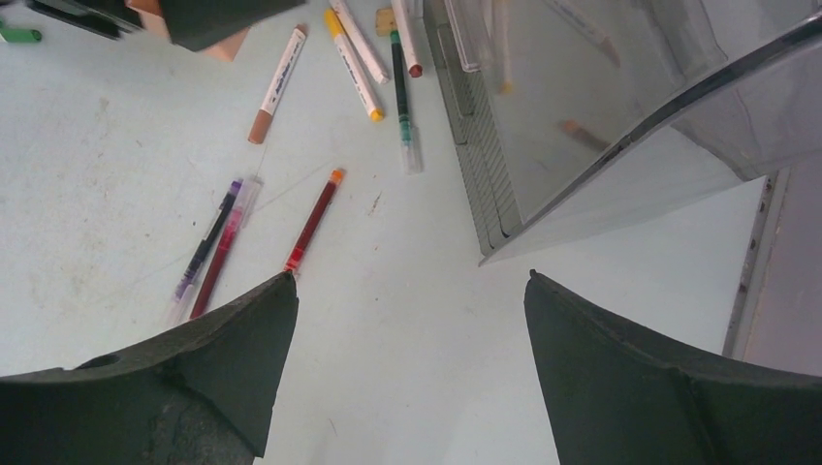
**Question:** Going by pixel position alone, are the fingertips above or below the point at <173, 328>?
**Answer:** above

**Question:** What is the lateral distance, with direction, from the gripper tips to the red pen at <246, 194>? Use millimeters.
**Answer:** left by 148 millimeters

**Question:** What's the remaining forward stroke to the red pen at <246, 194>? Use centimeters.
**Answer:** 18.1 centimeters

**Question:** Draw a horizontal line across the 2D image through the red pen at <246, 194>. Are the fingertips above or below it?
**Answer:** below

